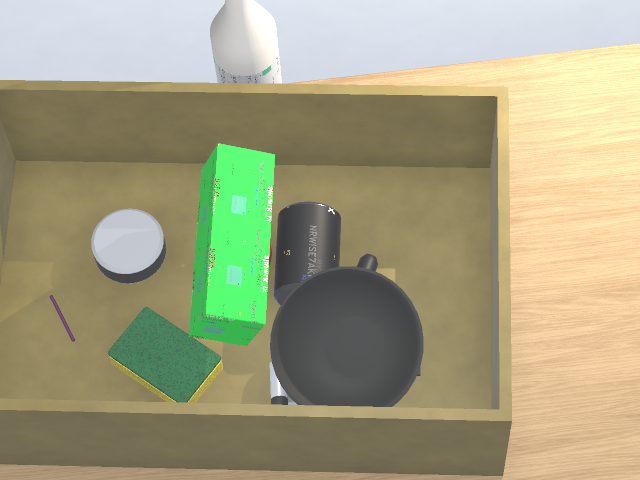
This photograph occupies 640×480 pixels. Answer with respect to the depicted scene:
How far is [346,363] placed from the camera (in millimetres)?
2014

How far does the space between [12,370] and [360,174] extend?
47.3cm

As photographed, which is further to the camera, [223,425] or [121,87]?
[121,87]

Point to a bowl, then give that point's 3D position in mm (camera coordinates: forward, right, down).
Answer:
(346, 340), at (2017, 29, 110)

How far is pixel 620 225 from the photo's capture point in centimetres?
216.8

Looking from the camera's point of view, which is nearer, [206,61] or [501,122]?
[501,122]

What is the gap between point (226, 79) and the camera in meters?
2.123

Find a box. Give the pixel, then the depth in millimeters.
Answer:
(232,245), 2000 millimeters

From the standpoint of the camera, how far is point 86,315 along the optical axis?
2.136 metres

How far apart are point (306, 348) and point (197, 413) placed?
175 millimetres

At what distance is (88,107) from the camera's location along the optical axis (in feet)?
6.927

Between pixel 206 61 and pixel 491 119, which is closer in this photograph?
pixel 491 119

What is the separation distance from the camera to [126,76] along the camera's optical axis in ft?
9.188

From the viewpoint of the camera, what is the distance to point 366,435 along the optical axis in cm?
193.5

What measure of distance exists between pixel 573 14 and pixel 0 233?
1.043 meters

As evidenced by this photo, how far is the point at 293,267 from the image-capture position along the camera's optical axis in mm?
2075

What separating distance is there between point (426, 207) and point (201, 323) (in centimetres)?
35.1

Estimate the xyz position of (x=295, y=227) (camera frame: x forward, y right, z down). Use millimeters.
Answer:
(2098, -28, -14)

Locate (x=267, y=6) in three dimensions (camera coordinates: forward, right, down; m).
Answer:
(2.675, -0.077, -0.340)
